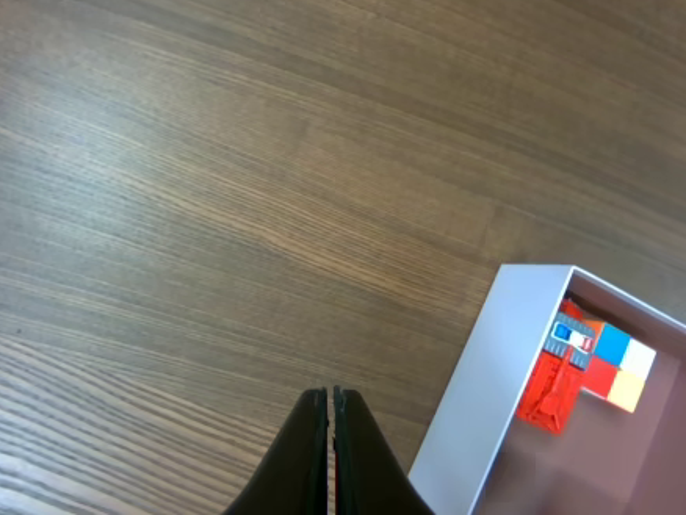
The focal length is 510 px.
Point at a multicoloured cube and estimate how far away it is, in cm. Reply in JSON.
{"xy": [622, 360], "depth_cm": 35.9}
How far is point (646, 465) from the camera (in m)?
0.41
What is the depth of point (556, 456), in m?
0.40
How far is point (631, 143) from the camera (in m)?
0.43
